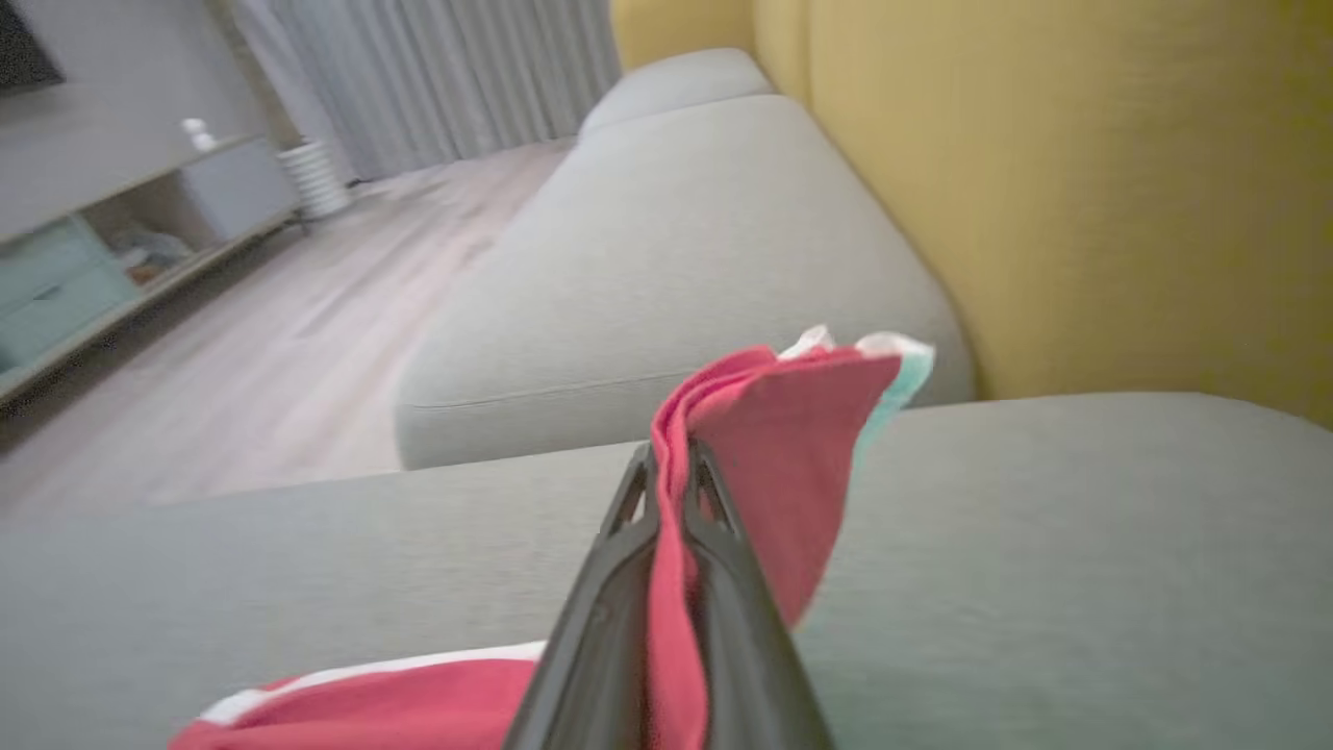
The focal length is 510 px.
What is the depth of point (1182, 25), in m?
0.248
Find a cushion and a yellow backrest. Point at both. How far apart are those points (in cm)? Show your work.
Cushion: pixel (705, 76), depth ≈ 154.8 cm
Yellow backrest: pixel (1085, 142), depth ≈ 31.0 cm
Offset across the image ≈ 87.7 cm
Depth offset = 154.8 − 31.0 = 123.8 cm
Distance = √(offset across the image² + depth offset²) = √(87.7² + 123.8²) = 151.7 cm
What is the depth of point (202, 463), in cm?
116.1
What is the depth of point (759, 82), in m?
1.408
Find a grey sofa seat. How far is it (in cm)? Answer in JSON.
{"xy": [1076, 597], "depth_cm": 19.8}
